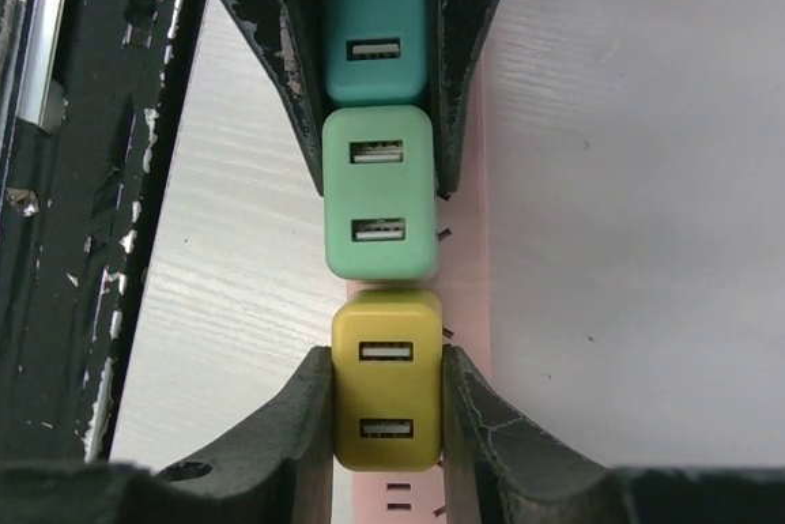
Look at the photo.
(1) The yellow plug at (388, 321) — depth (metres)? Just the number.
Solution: 0.135
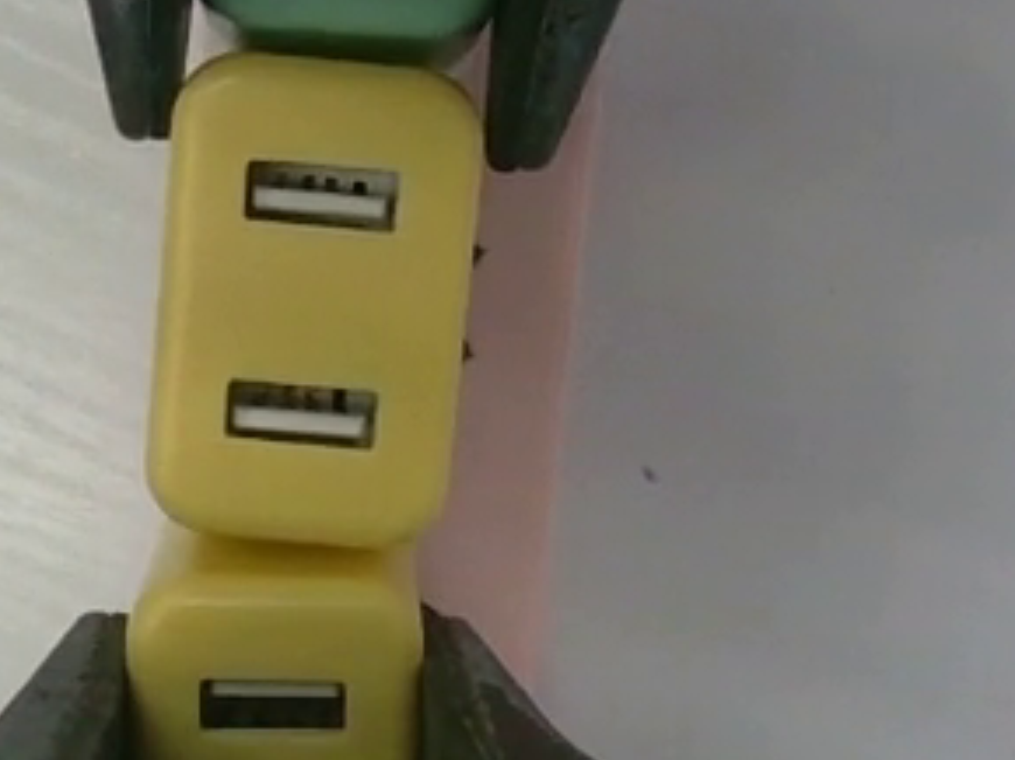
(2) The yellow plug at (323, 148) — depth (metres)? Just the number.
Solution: 0.119
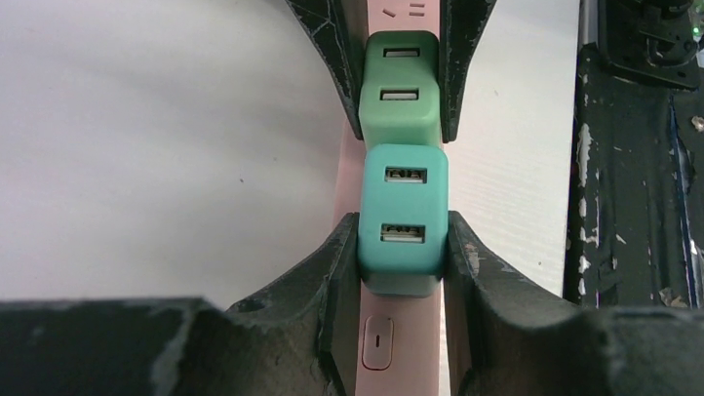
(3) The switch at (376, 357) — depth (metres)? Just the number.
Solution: 0.141
